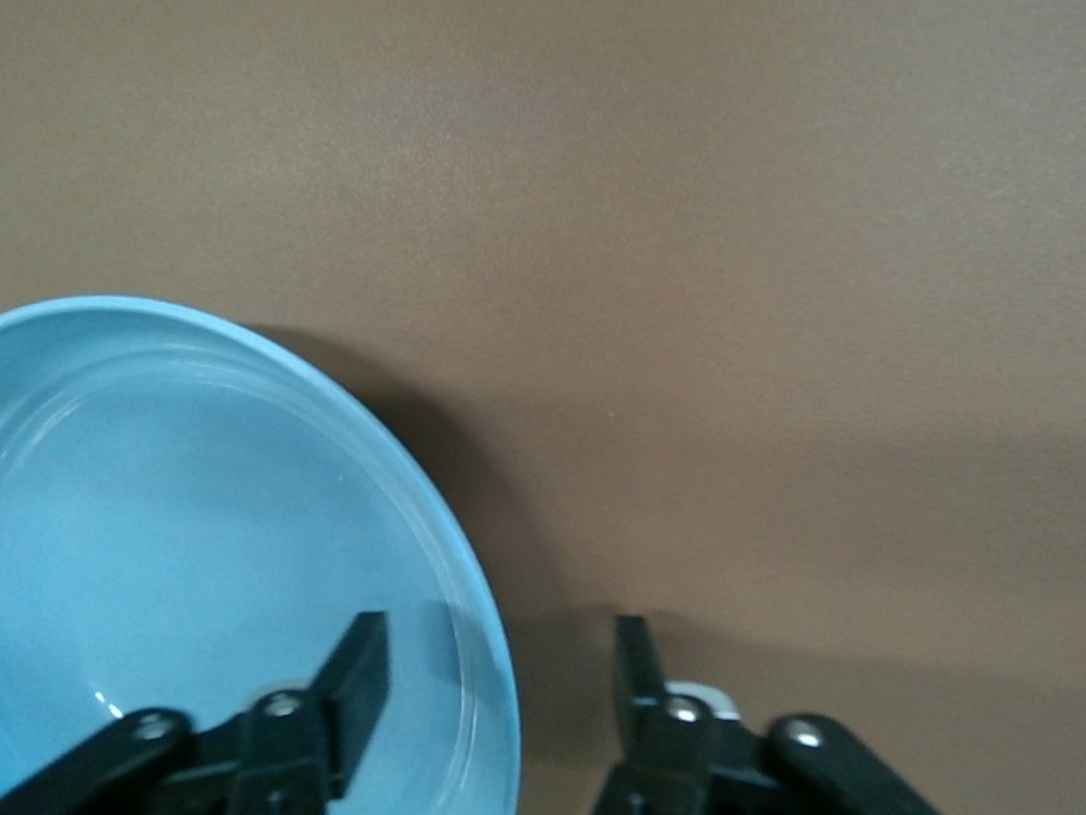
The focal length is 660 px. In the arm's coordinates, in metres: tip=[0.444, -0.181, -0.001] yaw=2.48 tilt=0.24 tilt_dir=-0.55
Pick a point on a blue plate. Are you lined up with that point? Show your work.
Blue plate: at (209, 508)
Where the gripper would land: (504, 649)
Gap right in the picture ~ -0.085 m
Gap up in the picture ~ 0.031 m
Picture right, in the arm's axes = (cos(yaw), sin(yaw)) = (cos(2.48), sin(2.48)) = (-0.789, 0.614)
Picture up, in the arm's axes = (-sin(yaw), cos(yaw)) = (-0.614, -0.789)
Move = gap right * picture right + gap up * picture up = -0.085 * (-0.789, 0.614) + 0.031 * (-0.614, -0.789) = (0.048, -0.077) m
Target = tip + move = (0.444, -0.181) + (0.048, -0.077) = (0.492, -0.258) m
Length of the move = sqrt(0.048**2 + (-0.077)**2) = 0.091 m
Lined up (within 0.02 m)? 0.091 >= 0.02, so no
